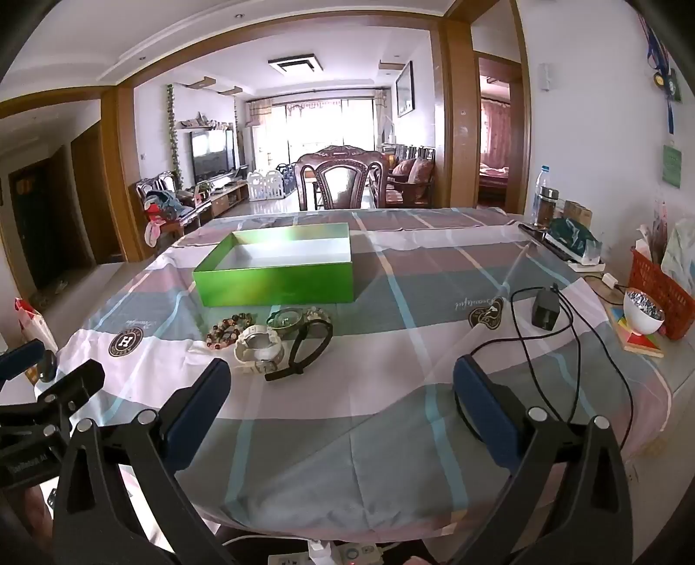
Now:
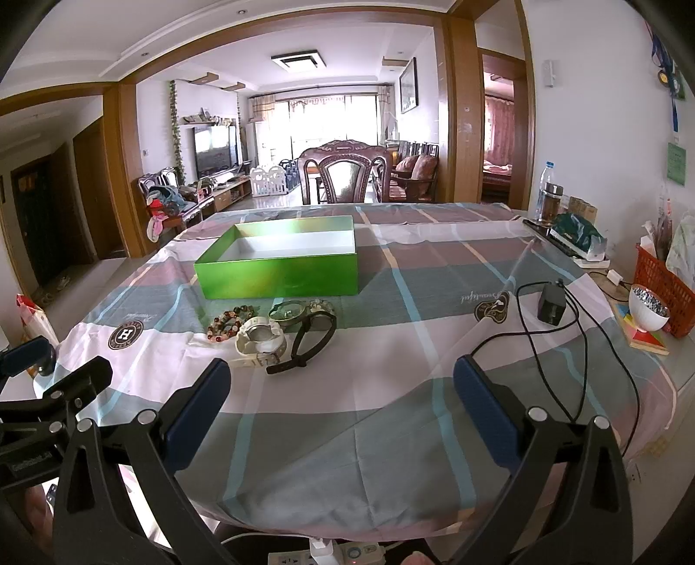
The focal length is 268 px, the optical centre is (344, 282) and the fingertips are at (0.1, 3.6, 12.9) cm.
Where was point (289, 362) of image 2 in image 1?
[287, 369]
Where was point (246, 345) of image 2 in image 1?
[245, 352]
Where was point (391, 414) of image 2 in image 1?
[386, 419]
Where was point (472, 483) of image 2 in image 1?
[464, 486]
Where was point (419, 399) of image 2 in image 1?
[413, 405]
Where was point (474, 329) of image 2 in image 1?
[468, 336]
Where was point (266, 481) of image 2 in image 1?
[266, 484]
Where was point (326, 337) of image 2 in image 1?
[323, 344]
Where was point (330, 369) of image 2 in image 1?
[327, 375]
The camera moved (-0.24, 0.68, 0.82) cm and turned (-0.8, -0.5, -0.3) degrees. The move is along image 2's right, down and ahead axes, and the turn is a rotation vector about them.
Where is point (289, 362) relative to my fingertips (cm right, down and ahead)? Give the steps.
Match in image 1: (287, 369)
Lens distortion: small
With the camera's turn undone = (287, 369) rotated by (0.8, 0.5, 0.3) degrees = (289, 364)
Disparity in y = 364 − 362 = 2 px, too small to triangulate
Depth by eye ≈ 30.1 cm
Right of the camera ≈ -6.4 cm
Down from the camera ≈ 9.4 cm
From the fingertips = (right, down, depth) − fingertips = (-6.4, 9.4, 30.1) − (0.1, 3.6, 12.9) = (-6.5, 5.8, 17.2) cm
Between the fingers? no
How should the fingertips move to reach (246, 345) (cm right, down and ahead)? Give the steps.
Match in image 1: (245, 352)
Lens distortion: small
With the camera's turn undone = (245, 352) rotated by (0.8, 0.5, 0.3) degrees = (248, 347)
Disparity in x = 248 − 246 = 2 px, too small to triangulate
Depth by eye ≈ 31.4 cm
Right of the camera ≈ -12.2 cm
Down from the camera ≈ 7.8 cm
From the fingertips = (right, down, depth) − fingertips = (-12.2, 7.8, 31.4) − (0.1, 3.6, 12.9) = (-12.3, 4.2, 18.5) cm
Between the fingers? no
